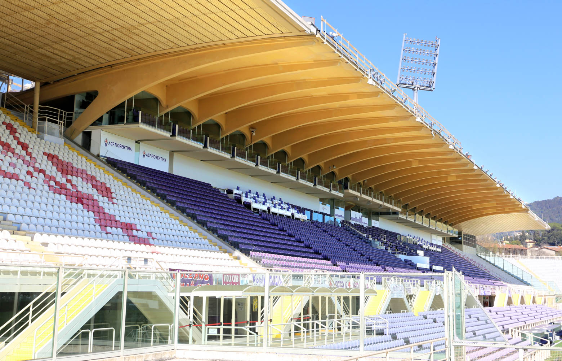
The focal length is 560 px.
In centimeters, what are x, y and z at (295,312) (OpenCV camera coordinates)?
(32, 296, 1253)

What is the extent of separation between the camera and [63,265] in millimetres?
8391

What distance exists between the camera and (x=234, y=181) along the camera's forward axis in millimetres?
29938

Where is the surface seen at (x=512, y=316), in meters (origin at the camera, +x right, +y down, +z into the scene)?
(11.35, 6.66, 27.25)

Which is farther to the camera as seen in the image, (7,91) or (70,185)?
(7,91)

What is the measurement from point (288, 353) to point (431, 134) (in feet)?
67.8

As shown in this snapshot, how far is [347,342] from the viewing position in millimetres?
10438

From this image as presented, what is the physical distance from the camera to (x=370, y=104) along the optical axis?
23984 mm

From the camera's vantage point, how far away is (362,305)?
9531 millimetres

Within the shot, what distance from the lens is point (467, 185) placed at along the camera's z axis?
139 ft

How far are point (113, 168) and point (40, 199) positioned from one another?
18.7 ft

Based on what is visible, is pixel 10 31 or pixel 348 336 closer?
pixel 348 336

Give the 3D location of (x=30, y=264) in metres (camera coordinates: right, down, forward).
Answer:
(-3.52, 1.17, 7.80)

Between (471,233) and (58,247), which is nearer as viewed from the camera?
(58,247)

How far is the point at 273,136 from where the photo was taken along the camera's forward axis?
2958 centimetres

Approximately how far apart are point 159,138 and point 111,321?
588 inches

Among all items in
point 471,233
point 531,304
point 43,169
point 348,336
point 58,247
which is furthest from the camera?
point 471,233

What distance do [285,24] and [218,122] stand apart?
392 inches

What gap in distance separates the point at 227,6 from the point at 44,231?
7764mm

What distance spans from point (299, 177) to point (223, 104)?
1044 cm

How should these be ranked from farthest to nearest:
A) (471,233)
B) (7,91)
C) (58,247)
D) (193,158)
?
(471,233) → (193,158) → (7,91) → (58,247)

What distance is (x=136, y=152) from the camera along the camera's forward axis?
2381cm

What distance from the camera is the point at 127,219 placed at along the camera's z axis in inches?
742
